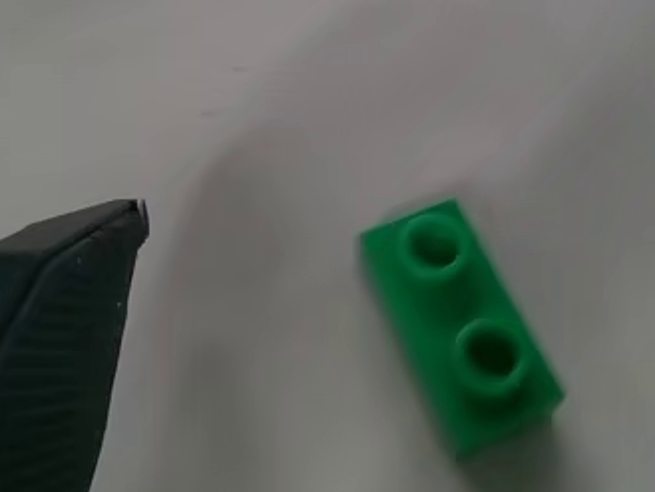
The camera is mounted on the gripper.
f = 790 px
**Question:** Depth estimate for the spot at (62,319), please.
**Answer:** 7.7 cm.

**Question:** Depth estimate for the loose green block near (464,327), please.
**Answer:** 10.3 cm.

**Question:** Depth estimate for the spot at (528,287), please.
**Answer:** 10.9 cm.

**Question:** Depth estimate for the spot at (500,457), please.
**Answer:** 10.2 cm.

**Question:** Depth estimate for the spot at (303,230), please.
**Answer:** 11.7 cm.

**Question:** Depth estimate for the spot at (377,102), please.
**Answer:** 12.8 cm.

